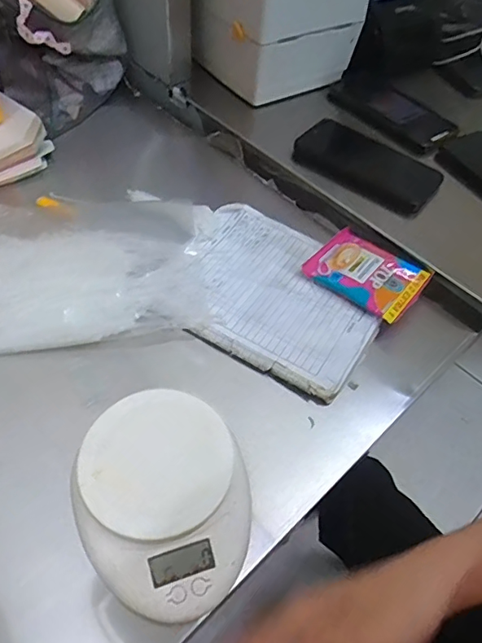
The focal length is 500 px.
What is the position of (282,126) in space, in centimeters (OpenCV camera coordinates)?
(5.7, -26.7, 67.9)

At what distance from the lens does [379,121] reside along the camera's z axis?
2.124 feet

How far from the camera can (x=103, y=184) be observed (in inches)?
35.04

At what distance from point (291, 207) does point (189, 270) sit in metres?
0.170

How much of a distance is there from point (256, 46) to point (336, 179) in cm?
18.5

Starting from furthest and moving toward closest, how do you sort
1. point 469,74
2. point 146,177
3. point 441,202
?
point 146,177 > point 469,74 > point 441,202

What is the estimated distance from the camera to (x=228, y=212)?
0.539m

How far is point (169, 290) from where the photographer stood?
0.470 metres

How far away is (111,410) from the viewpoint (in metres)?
0.368

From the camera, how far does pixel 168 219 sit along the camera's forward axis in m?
0.524

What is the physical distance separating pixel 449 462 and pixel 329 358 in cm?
104.1

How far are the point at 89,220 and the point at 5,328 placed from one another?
14.8 cm

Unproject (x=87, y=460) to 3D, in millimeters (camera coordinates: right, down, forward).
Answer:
(-107, 96, 345)

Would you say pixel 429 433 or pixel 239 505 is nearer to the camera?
pixel 239 505

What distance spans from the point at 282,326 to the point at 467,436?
42.00 inches

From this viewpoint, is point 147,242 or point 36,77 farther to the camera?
point 36,77

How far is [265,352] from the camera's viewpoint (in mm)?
437

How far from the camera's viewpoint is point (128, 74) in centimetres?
71.9

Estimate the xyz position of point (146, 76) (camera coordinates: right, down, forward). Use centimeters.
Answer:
(-13.4, -34.6, 69.9)

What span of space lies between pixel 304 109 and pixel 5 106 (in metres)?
0.385

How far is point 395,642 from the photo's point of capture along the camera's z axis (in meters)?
0.239

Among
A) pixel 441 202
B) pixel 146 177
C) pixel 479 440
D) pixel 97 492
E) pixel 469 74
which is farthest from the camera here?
pixel 479 440

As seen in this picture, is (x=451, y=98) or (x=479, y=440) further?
(x=479, y=440)
